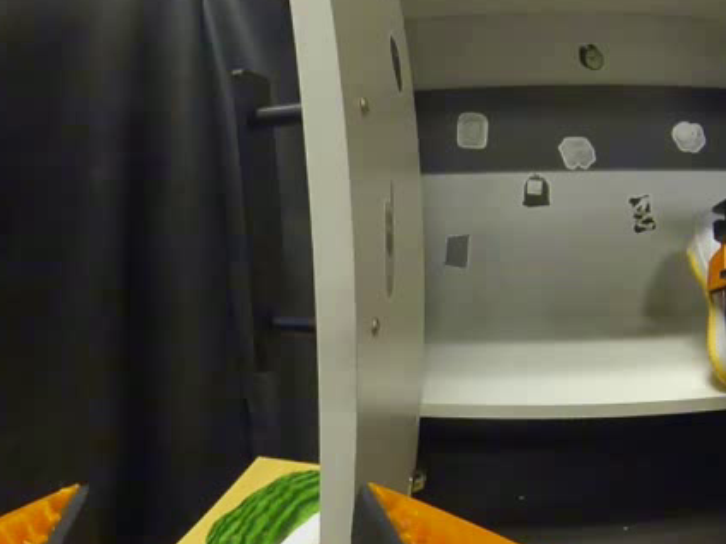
Operator: is pixel <548, 336> further away than 50 inches from cam
Yes or no?
Robot: No.
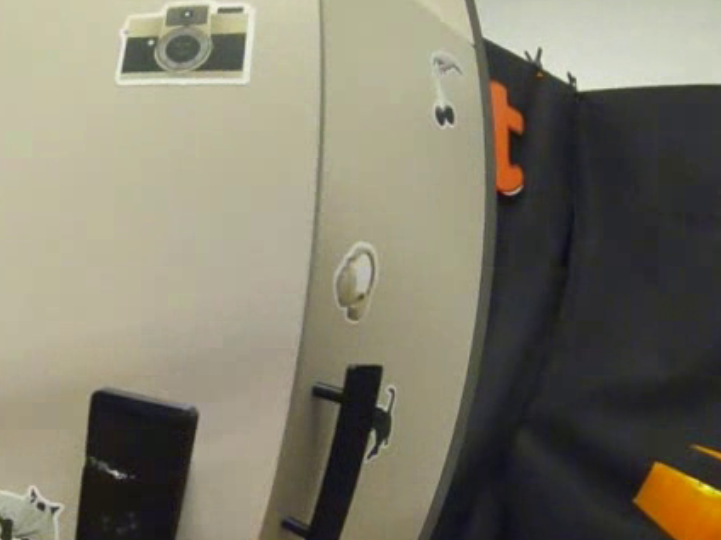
Operator: is pixel <533, 413> further away than 40 inches from cam
Yes or no?
Robot: Yes.
